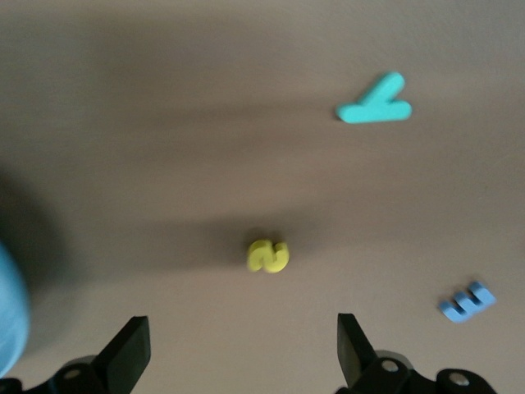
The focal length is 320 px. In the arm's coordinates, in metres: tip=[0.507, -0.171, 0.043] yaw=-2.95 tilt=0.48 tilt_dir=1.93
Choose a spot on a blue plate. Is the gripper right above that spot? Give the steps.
Blue plate: at (13, 291)
Going straight down, the gripper lands at: (241, 257)
Error right in the image ≈ -0.123 m
Error up in the image ≈ 0.011 m (measured parallel to the ground, though from here the point appears below the landing spot)
Image right, in the arm's axes = (cos(yaw), sin(yaw)) = (cos(-2.95), sin(-2.95)) = (-0.982, -0.190)
Image up, in the arm's axes = (-sin(yaw), cos(yaw)) = (0.190, -0.982)
Move = error right · image right + error up · image up = -0.123 · (-0.982, -0.190) + 0.011 · (0.190, -0.982) = (0.123, 0.013) m
New position = tip + move = (0.507, -0.171) + (0.123, 0.013) = (0.630, -0.158) m
Length of the move = √(0.123² + 0.013²) = 0.124 m
Lined up (within 0.02 m)? 0.124 ≥ 0.02, so no
